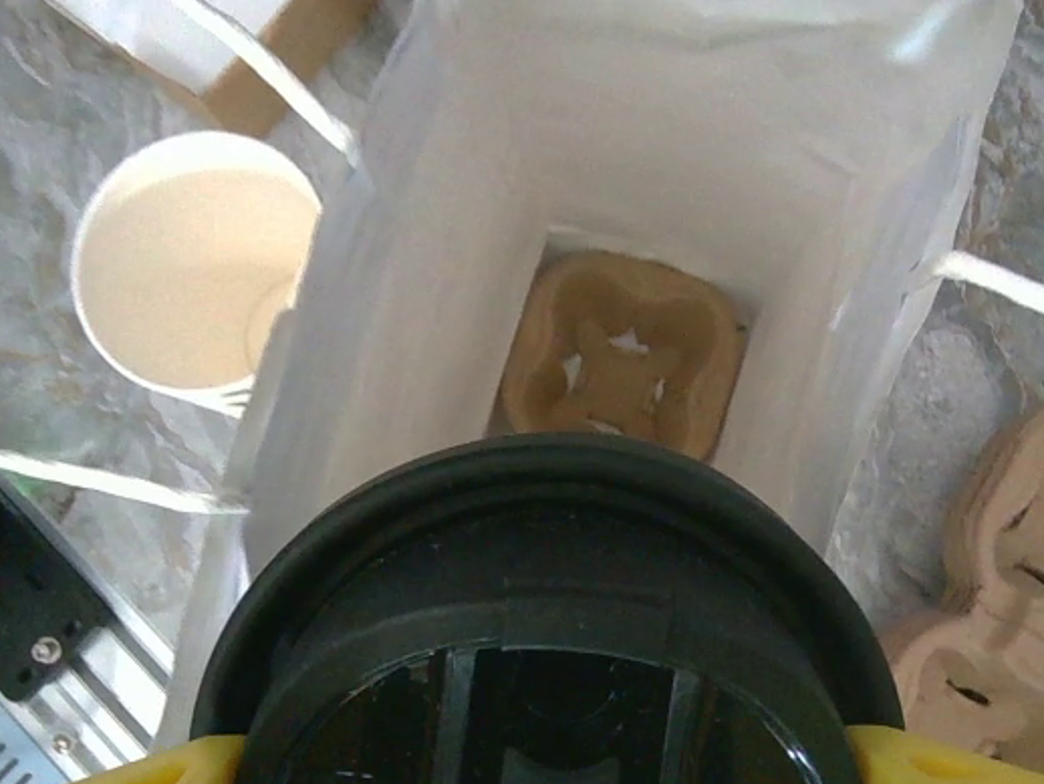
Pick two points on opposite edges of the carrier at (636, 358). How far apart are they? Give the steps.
Physical size ≈ 10.3 cm
Edge pixels: (516, 335), (733, 378)
Apparent size = √((733 - 516)² + (378 - 335)²) = 221 px
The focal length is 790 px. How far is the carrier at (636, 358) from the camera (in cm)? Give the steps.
Distance from the camera = focal length × physical size / apparent size = 790 × 10.3 / 221 = 36.8 cm
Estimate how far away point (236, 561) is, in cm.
15.6
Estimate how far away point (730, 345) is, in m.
0.362
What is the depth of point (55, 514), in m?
0.434
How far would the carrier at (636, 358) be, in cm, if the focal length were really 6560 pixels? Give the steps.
Distance from the camera = focal length × physical size / apparent size = 6560 × 10.3 / 221 = 305.7 cm
